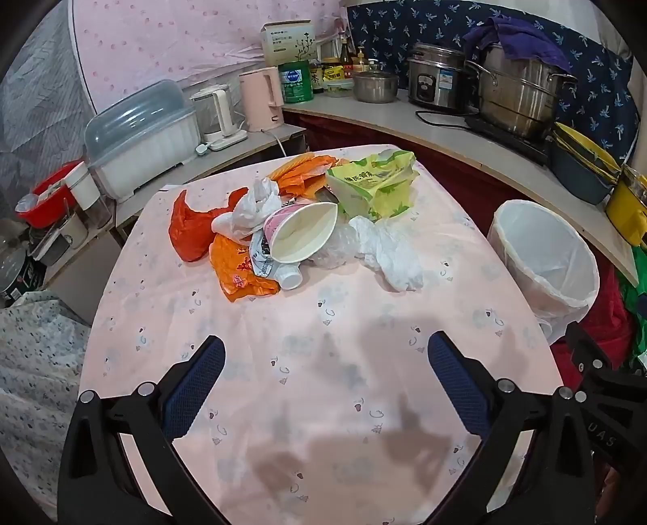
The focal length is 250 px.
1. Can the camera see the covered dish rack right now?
yes
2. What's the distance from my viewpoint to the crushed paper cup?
26cm
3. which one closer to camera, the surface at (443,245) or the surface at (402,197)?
the surface at (443,245)
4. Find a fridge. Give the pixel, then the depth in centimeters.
no fridge in this image
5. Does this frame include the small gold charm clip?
no
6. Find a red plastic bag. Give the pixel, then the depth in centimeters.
(190,226), 30cm
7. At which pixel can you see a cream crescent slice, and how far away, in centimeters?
no cream crescent slice visible
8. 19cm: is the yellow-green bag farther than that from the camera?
yes
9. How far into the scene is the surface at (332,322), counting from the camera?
27cm
